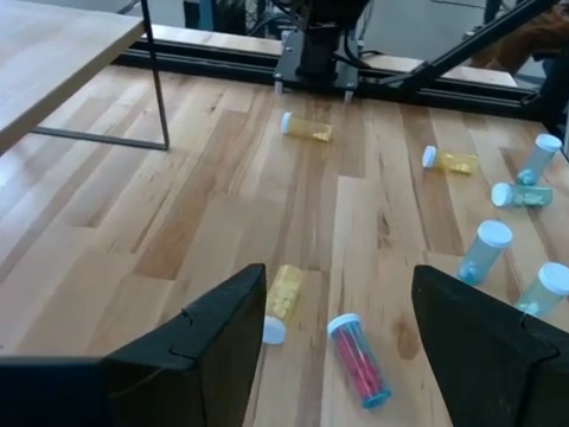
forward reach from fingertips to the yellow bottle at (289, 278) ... 19.9 centimeters
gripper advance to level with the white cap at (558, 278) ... 15.7 centimeters
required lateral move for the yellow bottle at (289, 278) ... left
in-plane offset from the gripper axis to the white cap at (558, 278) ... right: 17.5 centimeters, down: 8.5 centimeters
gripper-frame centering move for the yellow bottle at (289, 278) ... left: 3.0 centimeters, down: 10.9 centimeters
